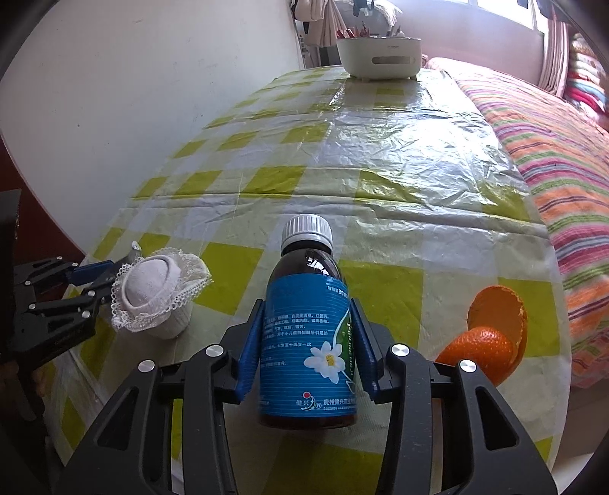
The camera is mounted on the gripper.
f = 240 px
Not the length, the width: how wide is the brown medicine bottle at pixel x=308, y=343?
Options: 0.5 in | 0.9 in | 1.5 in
1.5 in
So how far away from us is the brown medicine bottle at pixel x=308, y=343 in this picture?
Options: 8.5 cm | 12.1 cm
8.5 cm
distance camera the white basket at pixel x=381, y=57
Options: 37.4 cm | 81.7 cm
37.4 cm
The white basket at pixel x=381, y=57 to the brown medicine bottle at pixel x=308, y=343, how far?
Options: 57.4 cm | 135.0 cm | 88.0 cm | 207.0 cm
57.4 cm
